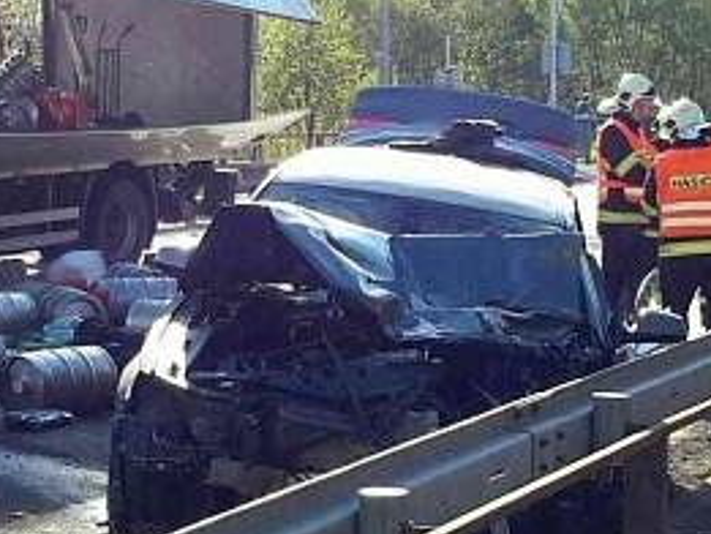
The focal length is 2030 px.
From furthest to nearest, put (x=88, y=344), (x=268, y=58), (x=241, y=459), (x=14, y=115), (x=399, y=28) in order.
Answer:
1. (x=399, y=28)
2. (x=268, y=58)
3. (x=14, y=115)
4. (x=88, y=344)
5. (x=241, y=459)

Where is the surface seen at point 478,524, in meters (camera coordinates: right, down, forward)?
(0.35, 0.75, 5.84)

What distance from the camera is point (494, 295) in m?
8.65

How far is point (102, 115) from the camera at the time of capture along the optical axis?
20.5 m

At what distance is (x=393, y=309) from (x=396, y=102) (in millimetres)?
7920

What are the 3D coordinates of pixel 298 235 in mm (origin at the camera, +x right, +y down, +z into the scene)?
(-215, -118, 7665)

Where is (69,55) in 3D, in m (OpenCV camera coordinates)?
(-2.83, -2.09, 20.24)

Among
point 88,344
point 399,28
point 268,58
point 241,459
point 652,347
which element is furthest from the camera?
point 399,28

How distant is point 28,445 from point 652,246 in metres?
4.54

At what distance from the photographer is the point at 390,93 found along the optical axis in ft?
50.5

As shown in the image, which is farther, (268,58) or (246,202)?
(268,58)

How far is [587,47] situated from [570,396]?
63319mm

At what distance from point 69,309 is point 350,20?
4657 cm

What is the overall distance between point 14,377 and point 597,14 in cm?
6040

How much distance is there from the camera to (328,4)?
57258mm

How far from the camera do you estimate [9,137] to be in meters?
17.1

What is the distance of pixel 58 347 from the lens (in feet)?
41.2

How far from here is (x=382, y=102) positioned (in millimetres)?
15427

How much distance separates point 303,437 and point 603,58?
63.5m

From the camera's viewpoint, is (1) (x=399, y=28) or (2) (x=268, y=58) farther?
(1) (x=399, y=28)

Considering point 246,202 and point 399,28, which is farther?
point 399,28

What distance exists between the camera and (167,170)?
69.4ft

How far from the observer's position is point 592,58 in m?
69.8
